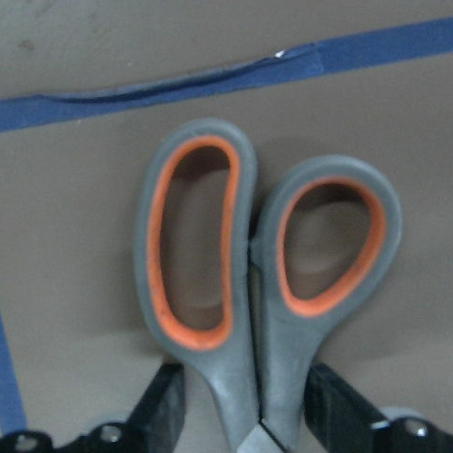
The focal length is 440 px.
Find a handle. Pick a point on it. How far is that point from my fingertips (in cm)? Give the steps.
Where the fingertips would meet: at (243, 385), depth ≈ 16.0 cm
Handle: at (220, 351), depth ≈ 13.4 cm
Ahead = object depth - fingertip depth = 13.4 - 16.0 = -2.6 cm
Right of the fingertips ≈ -0.9 cm
Down from the fingertips ≈ -2.0 cm
Total distance = sqrt(ahead^2 + right^2 + down^2) = sqrt((-2.6)^2 + (-0.9)^2 + (-2.0)^2) = 3.4 cm
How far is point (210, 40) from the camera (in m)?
0.130
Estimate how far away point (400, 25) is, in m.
0.128
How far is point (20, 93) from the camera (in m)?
0.134
